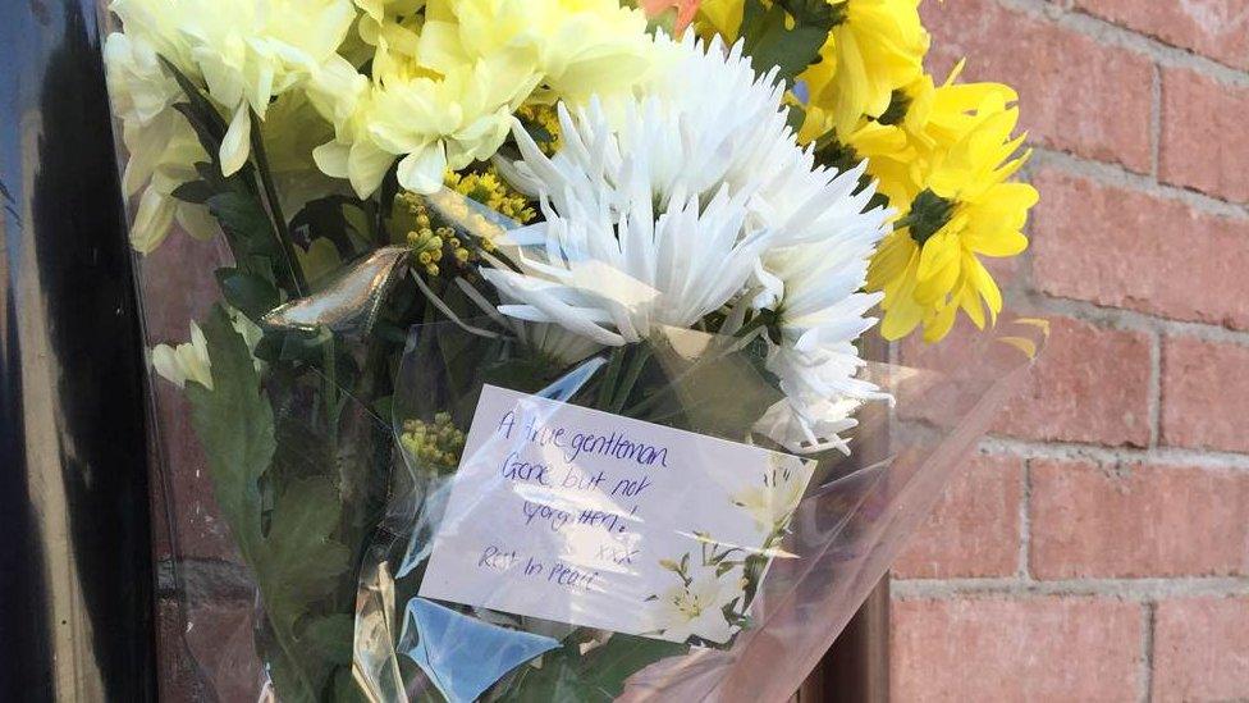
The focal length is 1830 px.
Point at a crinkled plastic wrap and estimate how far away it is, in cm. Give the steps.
Location: (424, 482)
Edges: (168, 533), (961, 462)
Apparent span = √((961 − 168)² + (533 − 462)²) = 796 px
Real span ≈ 23.3 cm
Distance from the camera = focal length × real span ÷ apparent span = 1830 × 23.3 ÷ 796 = 53.6 cm
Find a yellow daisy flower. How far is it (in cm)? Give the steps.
Location: (955, 232)
Edges: (898, 337), (1016, 109)
Apparent span = √((1016 − 898)² + (337 − 109)²) = 257 px
Real span ≈ 8.0 cm
Distance from the camera = focal length × real span ÷ apparent span = 1830 × 8.0 ÷ 257 = 57.0 cm
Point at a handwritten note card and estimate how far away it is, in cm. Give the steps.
Location: (608, 520)
Edges: (447, 509), (781, 532)
Apparent span = √((781 − 447)² + (532 − 509)²) = 335 px
Real span ≈ 9.3 cm
Distance from the camera = focal length × real span ÷ apparent span = 1830 × 9.3 ÷ 335 = 50.8 cm
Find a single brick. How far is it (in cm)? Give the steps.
Location: (1015, 651)
Edges: (892, 651), (1143, 648)
Apparent span = √((1143 − 892)² + (651 − 648)²) = 251 px
Real span ≈ 14.0 cm
Distance from the camera = focal length × real span ÷ apparent span = 1830 × 14.0 ÷ 251 = 102.1 cm
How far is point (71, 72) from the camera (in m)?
0.56
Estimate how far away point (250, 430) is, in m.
0.51
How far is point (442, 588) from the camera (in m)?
0.51
